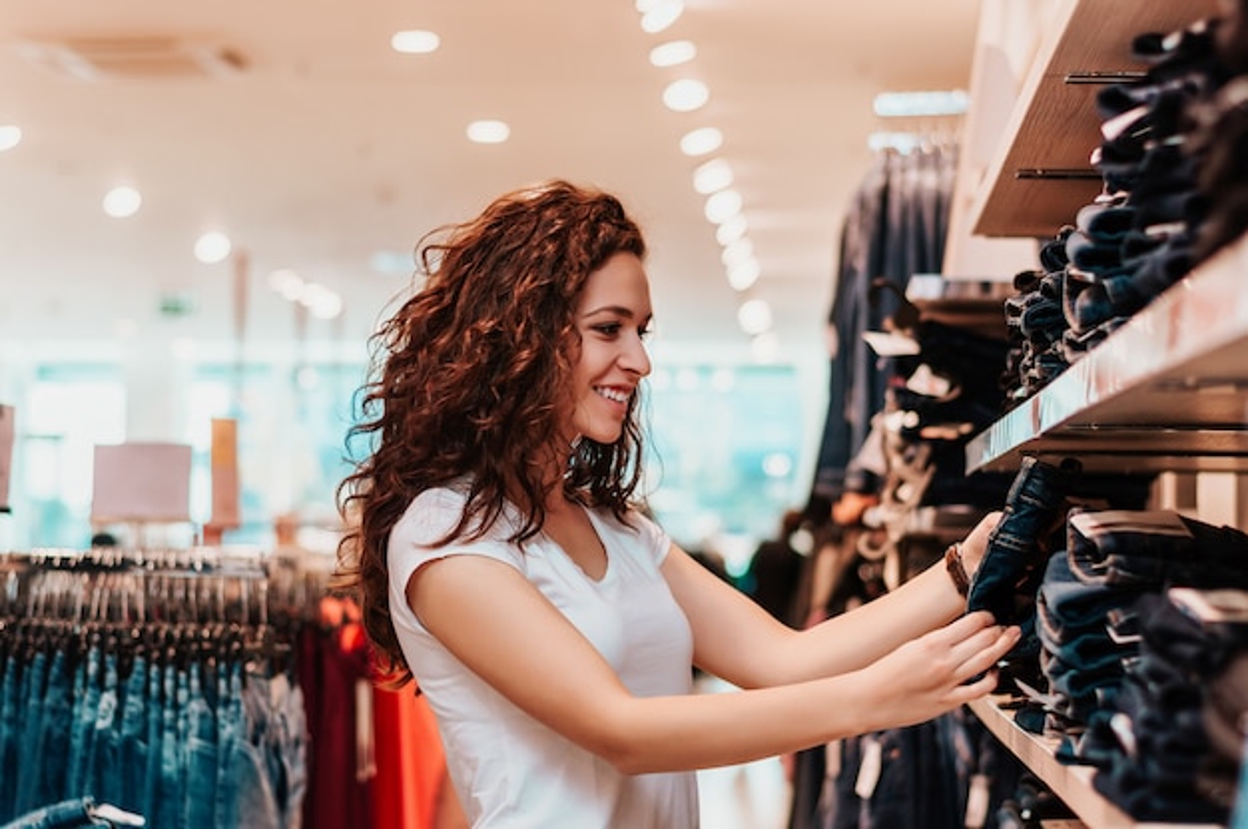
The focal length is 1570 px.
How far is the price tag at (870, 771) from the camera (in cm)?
305.7
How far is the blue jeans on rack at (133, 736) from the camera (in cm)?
307.0
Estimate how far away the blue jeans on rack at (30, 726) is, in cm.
307.8
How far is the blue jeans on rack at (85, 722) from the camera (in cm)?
306.6
